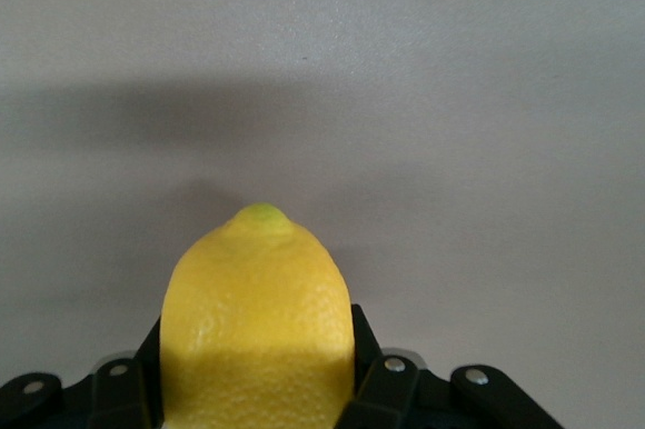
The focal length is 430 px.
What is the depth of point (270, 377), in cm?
11.3
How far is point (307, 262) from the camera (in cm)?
13.3
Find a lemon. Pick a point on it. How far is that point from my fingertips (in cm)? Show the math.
Where the fingertips would meet: at (263, 323), depth ≈ 16.4 cm
Lemon: at (258, 327), depth ≈ 11.6 cm
Ahead = object depth − fingertip depth = 11.6 − 16.4 = -4.8 cm
Right of the fingertips ≈ 0.2 cm
Down from the fingertips ≈ -1.7 cm
Distance = √(ahead² + right² + down²) = √((-4.8)² + 0.2² + (-1.7)²) = 5.1 cm
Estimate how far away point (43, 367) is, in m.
0.205
